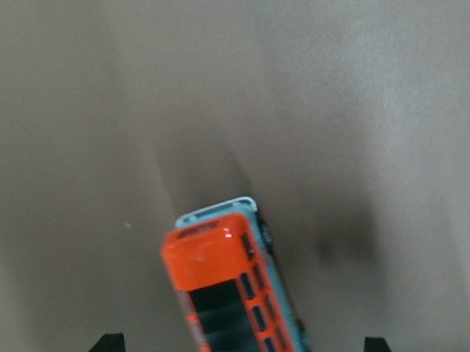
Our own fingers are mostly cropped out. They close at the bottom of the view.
Projected onto the approach axis, the distance from the fingertips to the small orange-red toy bus comes to 3.4 centimetres.
In the left-right direction, the small orange-red toy bus is displaced from the claw by 0.3 centimetres left.
